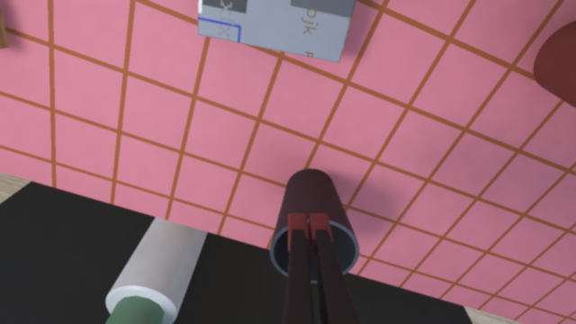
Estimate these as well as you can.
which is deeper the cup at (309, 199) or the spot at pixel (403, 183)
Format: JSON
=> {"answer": "spot at pixel (403, 183)"}
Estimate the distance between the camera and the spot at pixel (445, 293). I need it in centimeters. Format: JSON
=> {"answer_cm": 38.2}
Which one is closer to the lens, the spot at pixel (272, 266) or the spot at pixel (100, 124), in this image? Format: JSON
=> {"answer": "spot at pixel (100, 124)"}
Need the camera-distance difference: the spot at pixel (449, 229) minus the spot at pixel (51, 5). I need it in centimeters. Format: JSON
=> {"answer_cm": 10.1}
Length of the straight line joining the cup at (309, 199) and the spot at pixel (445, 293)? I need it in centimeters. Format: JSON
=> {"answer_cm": 27.0}
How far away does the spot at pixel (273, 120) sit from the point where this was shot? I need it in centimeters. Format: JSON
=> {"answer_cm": 27.0}
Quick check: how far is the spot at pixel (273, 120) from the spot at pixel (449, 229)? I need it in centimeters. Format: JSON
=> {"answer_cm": 22.8}
